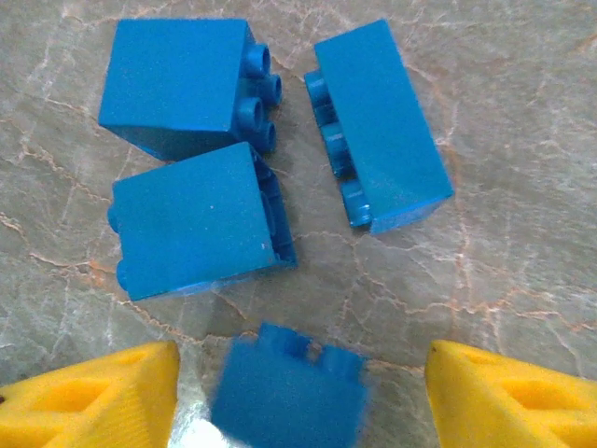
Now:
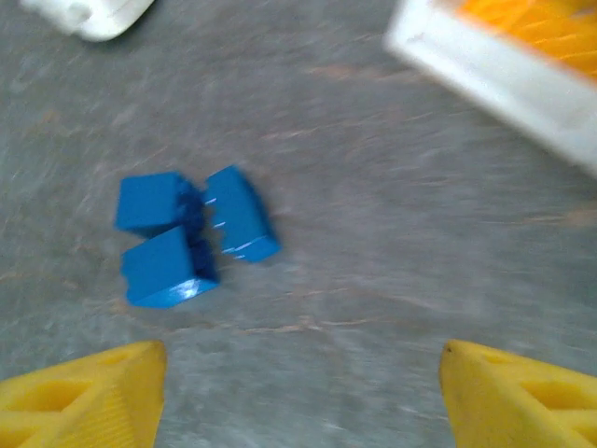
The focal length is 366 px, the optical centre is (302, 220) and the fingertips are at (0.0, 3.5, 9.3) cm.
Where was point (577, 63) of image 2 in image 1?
out of view
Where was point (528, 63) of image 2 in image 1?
out of view
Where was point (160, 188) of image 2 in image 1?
[209, 52]
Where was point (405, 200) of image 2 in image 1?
out of view
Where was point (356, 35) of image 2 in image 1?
out of view
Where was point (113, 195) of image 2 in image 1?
[96, 63]
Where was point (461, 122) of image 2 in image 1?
out of view
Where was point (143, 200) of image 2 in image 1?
[164, 72]
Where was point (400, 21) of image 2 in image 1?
out of view
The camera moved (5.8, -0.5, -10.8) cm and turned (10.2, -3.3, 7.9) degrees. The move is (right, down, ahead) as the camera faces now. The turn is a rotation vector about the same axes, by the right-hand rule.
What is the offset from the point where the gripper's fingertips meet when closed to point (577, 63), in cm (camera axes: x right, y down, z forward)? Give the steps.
Match in image 1: out of view, so can't triangulate
Estimated depth ~ 18.1 cm
Right of the camera ~ 13.8 cm
Down from the camera ~ -7.9 cm
From the fingertips = (right, down, depth) - fingertips = (13.8, -7.9, 18.1) - (0.0, 3.5, 9.3) = (13.8, -11.4, 8.8) cm
Would the fingertips close on that exact spot? no
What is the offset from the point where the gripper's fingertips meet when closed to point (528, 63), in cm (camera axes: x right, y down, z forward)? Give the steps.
Match in image 1: out of view, so can't triangulate
Estimated depth ~ 16.6 cm
Right of the camera ~ 10.4 cm
Down from the camera ~ -7.3 cm
From the fingertips = (right, down, depth) - fingertips = (10.4, -7.3, 16.6) - (0.0, 3.5, 9.3) = (10.4, -10.8, 7.3) cm
Would the fingertips close on that exact spot? no
